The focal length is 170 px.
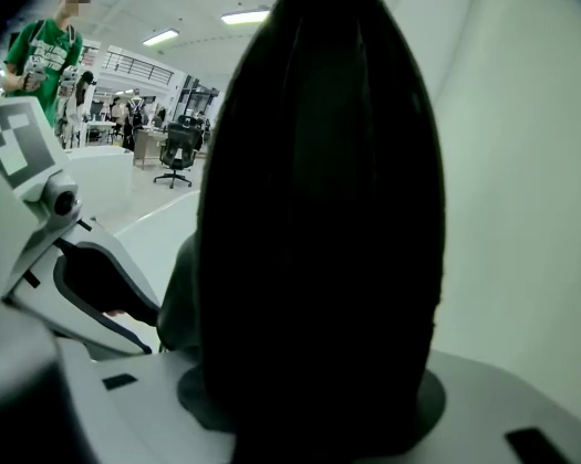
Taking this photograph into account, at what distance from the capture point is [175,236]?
0.811 metres

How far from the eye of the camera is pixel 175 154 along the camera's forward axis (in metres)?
2.363

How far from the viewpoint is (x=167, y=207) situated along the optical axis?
805 millimetres

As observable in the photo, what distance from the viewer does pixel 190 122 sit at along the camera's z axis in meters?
2.259
